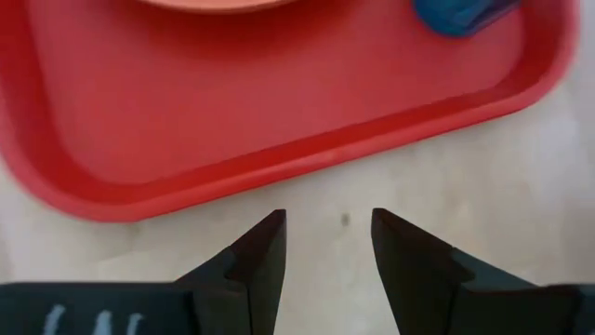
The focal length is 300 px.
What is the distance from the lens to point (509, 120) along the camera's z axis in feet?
0.647

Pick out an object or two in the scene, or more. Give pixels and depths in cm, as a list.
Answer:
- tray (280,112): 18.5 cm

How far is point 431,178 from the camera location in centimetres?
19.0

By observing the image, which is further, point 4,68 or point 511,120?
point 511,120

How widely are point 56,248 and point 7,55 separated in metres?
0.107

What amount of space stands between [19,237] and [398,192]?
22.4cm

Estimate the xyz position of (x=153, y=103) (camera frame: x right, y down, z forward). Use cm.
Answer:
(-8.7, -3.9, 17.9)

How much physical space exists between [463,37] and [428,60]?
3.0cm

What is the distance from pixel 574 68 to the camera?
20.3 cm

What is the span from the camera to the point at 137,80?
0.589 feet

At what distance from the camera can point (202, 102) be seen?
182 millimetres

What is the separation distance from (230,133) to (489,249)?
0.587 feet

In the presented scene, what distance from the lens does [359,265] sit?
18.2 centimetres

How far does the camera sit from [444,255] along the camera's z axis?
0.069 metres

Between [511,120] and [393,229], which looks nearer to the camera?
[393,229]

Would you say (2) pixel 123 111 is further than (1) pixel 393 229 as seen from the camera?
Yes

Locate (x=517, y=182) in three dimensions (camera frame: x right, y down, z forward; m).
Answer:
(0.143, 0.009, 0.194)

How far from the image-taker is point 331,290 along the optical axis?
7.09 inches
